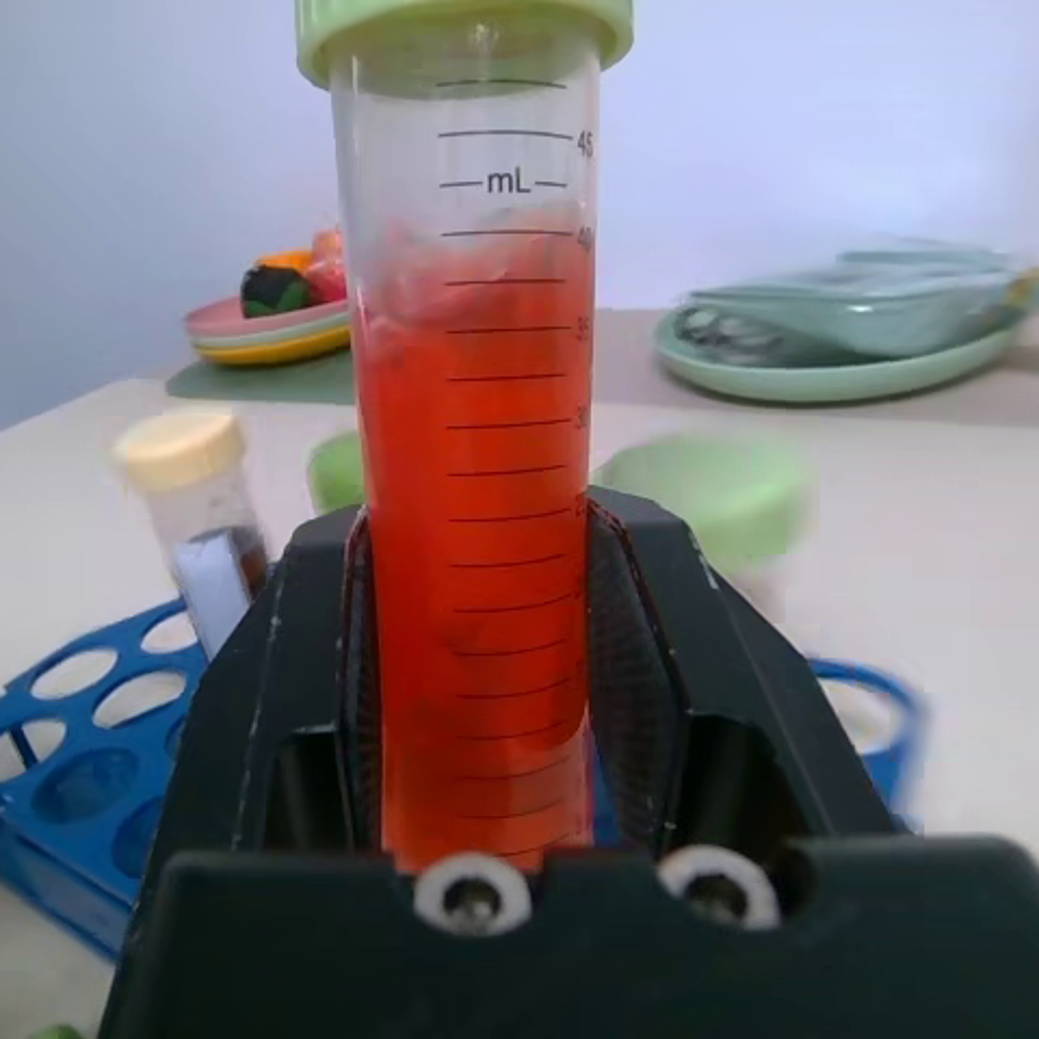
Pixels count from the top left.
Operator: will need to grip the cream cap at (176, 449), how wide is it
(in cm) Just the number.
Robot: 3.2
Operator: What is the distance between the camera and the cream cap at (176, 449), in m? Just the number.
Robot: 0.219
